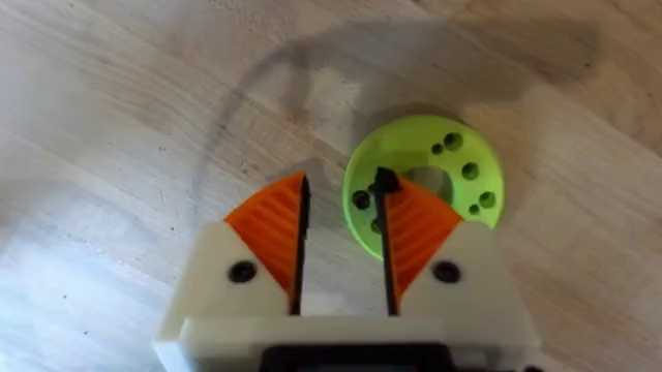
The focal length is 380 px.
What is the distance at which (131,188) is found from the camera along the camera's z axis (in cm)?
23.2

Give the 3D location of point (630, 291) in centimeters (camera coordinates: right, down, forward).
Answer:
(18.5, 7.0, 23.8)

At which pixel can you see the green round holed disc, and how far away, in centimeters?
(472, 181), 20.4 centimeters

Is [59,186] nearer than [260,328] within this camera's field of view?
No

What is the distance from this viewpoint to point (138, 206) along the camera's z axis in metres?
0.235

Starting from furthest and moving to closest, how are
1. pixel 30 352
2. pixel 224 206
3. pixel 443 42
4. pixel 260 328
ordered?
pixel 30 352 > pixel 224 206 > pixel 443 42 > pixel 260 328

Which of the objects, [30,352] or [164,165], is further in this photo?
[30,352]

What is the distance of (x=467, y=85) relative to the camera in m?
0.210

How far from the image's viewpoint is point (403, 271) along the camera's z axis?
142 mm

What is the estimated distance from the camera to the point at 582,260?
23.4cm

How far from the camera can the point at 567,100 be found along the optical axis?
0.211 meters

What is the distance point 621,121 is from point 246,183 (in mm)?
217

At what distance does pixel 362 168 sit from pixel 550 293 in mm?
147

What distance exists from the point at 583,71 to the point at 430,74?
0.272 feet

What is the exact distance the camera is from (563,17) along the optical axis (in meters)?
0.200

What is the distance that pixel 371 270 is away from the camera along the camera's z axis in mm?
239

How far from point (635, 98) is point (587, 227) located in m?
0.078

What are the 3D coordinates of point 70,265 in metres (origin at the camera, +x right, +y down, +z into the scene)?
(-0.173, 0.055, 0.247)
